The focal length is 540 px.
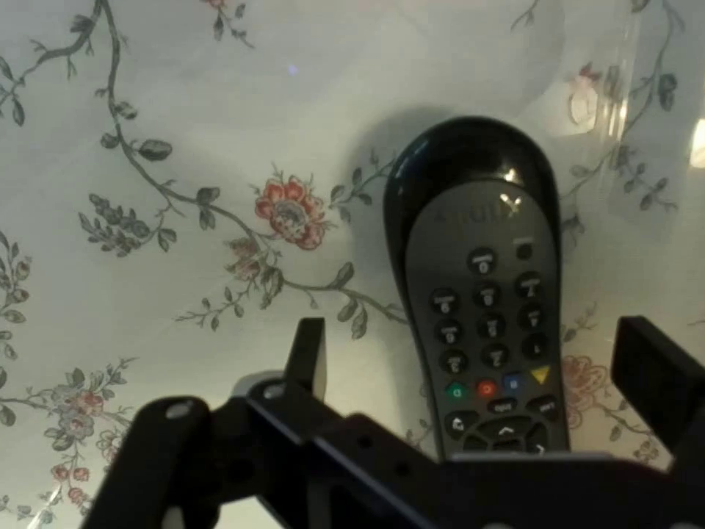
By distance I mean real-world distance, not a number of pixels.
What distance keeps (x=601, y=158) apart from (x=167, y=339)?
15.7 cm

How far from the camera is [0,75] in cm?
16.4

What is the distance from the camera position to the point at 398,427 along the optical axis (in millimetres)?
201

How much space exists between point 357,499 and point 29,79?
0.155 meters

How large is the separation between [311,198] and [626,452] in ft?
0.501

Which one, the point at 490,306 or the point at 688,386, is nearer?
the point at 688,386

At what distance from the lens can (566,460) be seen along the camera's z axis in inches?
3.73

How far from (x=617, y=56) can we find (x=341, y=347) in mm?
128

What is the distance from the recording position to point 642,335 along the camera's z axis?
14.1 cm

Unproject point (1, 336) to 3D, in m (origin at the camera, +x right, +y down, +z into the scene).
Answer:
(-0.121, 0.025, 0.191)

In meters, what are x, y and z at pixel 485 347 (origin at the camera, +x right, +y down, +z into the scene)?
(0.040, 0.025, 0.160)

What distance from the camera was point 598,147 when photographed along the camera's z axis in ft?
0.547

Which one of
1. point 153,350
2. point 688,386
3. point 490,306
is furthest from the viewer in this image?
point 153,350

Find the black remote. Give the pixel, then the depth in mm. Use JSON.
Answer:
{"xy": [479, 293], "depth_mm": 154}

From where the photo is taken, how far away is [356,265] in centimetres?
18.1

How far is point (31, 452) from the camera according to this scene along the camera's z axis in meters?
0.205

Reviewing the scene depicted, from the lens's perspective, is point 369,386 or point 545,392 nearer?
point 545,392

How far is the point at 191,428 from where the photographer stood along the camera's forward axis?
0.333 feet
